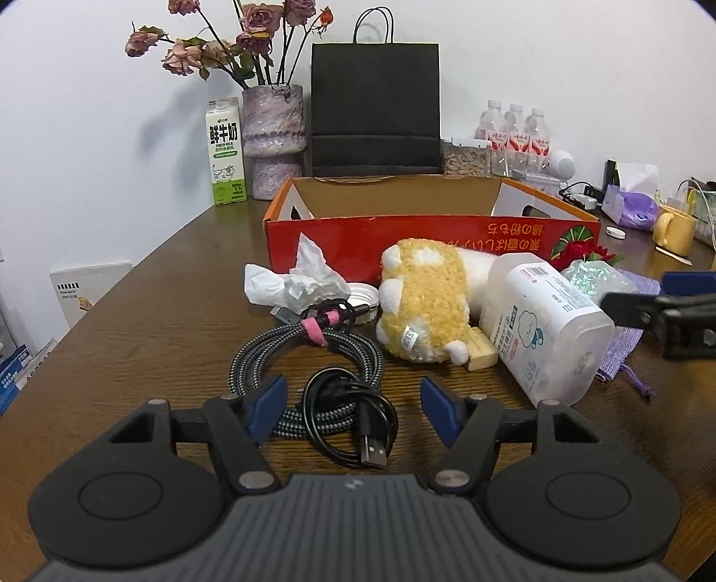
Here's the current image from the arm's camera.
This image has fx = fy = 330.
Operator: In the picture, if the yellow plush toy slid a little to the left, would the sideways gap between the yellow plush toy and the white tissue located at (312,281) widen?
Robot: No.
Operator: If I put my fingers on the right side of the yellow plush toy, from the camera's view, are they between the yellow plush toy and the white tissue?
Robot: No.
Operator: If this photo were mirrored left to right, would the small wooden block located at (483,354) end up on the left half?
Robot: Yes.
